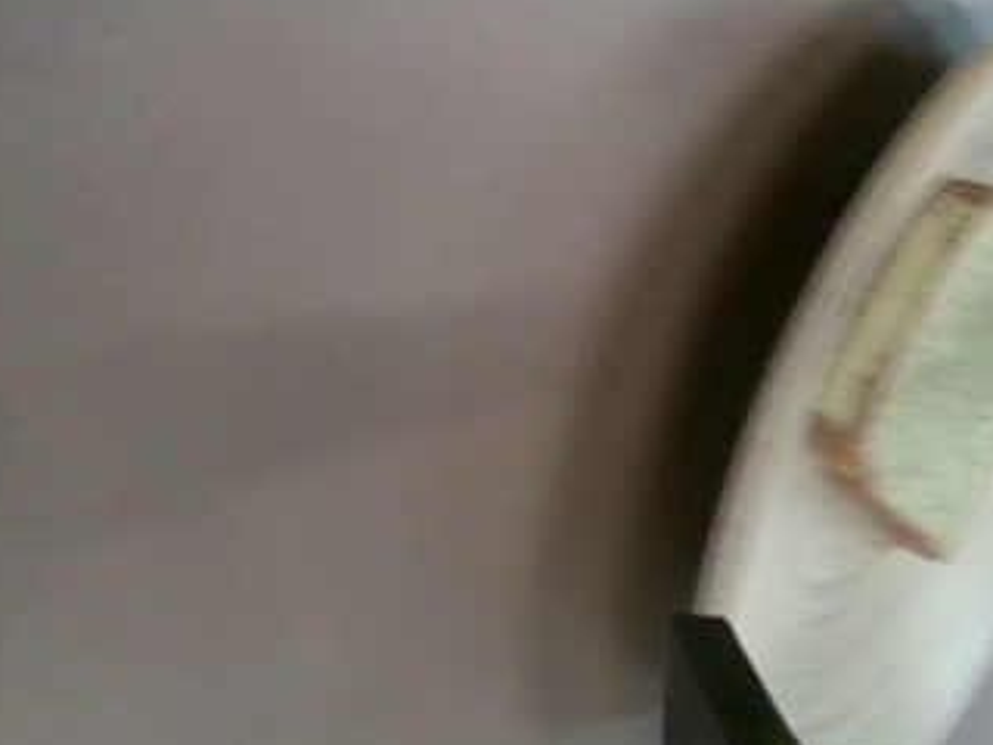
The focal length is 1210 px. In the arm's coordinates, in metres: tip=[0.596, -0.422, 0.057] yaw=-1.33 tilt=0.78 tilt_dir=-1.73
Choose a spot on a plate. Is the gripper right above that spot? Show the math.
Plate: pixel (799, 591)
Going straight down, the gripper lands at: (87, 506)
Offset right in the picture ≈ 0.208 m
Offset up in the picture ≈ -0.113 m
Picture right, in the arm's axes = (cos(yaw), sin(yaw)) = (cos(-1.33), sin(-1.33)) = (0.238, -0.971)
Picture up, in the arm's axes = (-sin(yaw), cos(yaw)) = (0.971, 0.238)
Move = offset right · picture right + offset up · picture up = 0.208 · (0.238, -0.971) + (-0.113) · (0.971, 0.238) = (-0.060, -0.229) m
New position = tip + move = (0.596, -0.422) + (-0.060, -0.229) = (0.536, -0.651) m
Distance to move = √((-0.060)² + (-0.229)²) = 0.237 m
Lined up (within 0.02 m)? 0.237 ≥ 0.02, so no
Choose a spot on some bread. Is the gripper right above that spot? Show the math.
Bread: pixel (948, 370)
Going straight down, the gripper lands at: (87, 506)
Offset right in the picture ≈ 0.276 m
Offset up in the picture ≈ -0.062 m, ignoring height (the point only appears above the landing spot because of the viewpoint)
Picture right, in the arm's axes = (cos(yaw), sin(yaw)) = (cos(-1.33), sin(-1.33)) = (0.238, -0.971)
Picture up, in the arm's axes = (-sin(yaw), cos(yaw)) = (0.971, 0.238)
Move = offset right · picture right + offset up · picture up = 0.276 · (0.238, -0.971) + (-0.062) · (0.971, 0.238) = (0.005, -0.283) m
New position = tip + move = (0.596, -0.422) + (0.005, -0.283) = (0.601, -0.705) m
Distance to move = √(0.005² + (-0.283)²) = 0.283 m
Lined up (within 0.02 m)? 0.283 ≥ 0.02, so no
